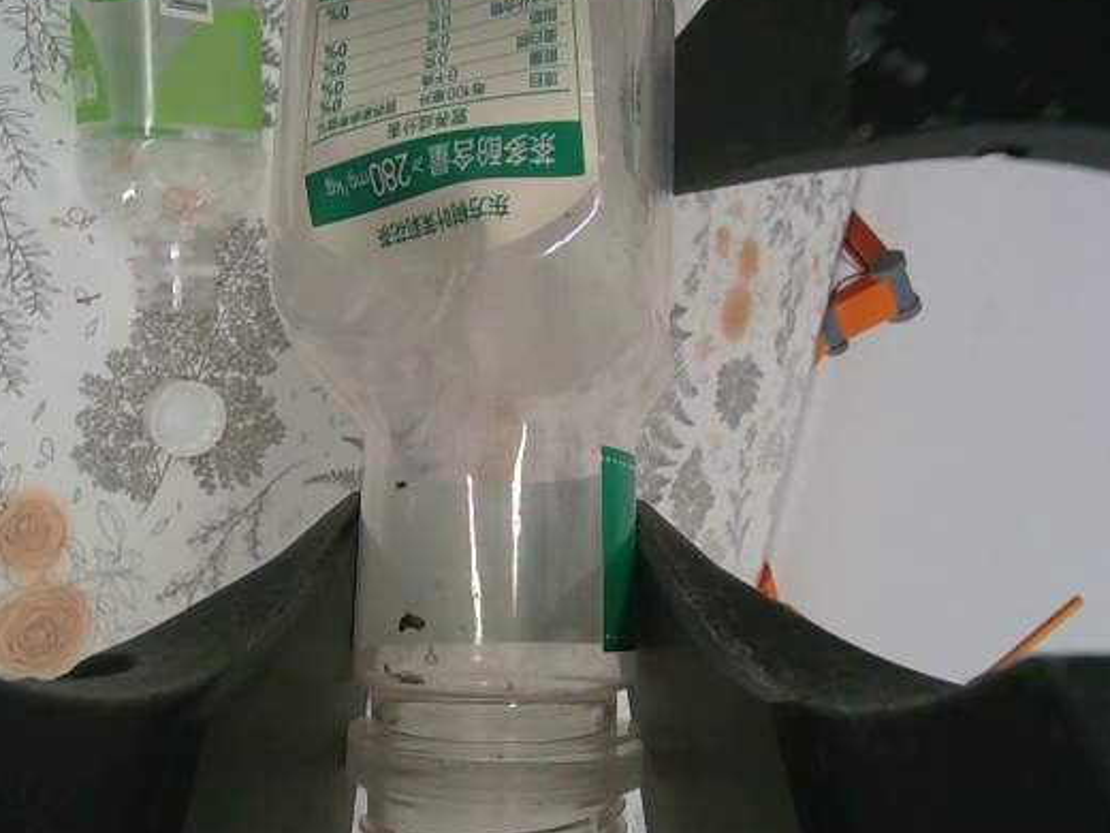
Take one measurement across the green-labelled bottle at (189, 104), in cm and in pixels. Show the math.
Actual span ≈ 6.2 cm
Opposite edges: (77, 107), (261, 103)
Span in pixels = √((261 - 77)² + (107 - 103)²) = 184 px
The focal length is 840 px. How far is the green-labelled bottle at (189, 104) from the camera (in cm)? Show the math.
Distance = focal length × actual span / span in pixels = 840 × 6.2 / 184 = 28.3 cm
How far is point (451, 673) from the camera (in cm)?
10.6
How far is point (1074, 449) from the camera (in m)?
0.604
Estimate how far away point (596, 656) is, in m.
0.110
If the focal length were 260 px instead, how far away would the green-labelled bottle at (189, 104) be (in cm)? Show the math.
Distance = focal length × actual span / span in pixels = 260 × 6.2 / 184 = 8.8 cm
